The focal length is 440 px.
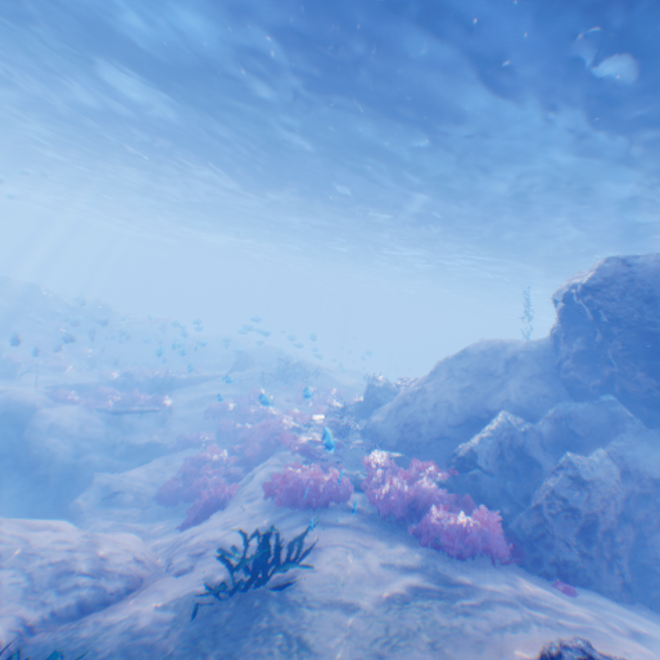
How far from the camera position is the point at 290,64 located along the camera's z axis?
12482 millimetres

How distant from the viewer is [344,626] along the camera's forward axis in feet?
19.2

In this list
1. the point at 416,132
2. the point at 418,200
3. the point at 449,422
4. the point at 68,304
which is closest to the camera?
the point at 449,422

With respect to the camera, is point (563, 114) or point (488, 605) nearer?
point (488, 605)

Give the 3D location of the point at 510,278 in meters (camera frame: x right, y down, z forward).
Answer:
(15.94, -4.59, 37.14)

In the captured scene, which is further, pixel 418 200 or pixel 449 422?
pixel 418 200

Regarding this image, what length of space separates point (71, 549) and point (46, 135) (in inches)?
988

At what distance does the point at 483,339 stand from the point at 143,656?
1193 cm

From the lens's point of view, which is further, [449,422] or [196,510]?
[449,422]

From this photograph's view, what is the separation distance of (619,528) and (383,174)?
15.7 m

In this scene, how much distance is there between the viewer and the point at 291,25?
10727 mm

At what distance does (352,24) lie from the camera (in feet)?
33.1

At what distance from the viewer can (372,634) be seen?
566cm

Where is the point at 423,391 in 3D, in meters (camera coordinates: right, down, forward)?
(3.07, 1.95, 14.18)

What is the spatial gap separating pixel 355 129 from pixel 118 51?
7914 mm

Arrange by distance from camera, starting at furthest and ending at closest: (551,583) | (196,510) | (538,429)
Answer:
1. (196,510)
2. (538,429)
3. (551,583)

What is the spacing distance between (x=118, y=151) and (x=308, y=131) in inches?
566

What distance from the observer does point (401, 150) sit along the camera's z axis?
54.1 ft

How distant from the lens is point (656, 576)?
9.06m

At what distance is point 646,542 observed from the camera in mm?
9292

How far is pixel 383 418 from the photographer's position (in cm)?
1523

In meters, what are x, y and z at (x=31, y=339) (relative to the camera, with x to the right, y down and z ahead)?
(-18.20, 0.40, 29.56)

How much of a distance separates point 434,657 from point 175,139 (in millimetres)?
22250
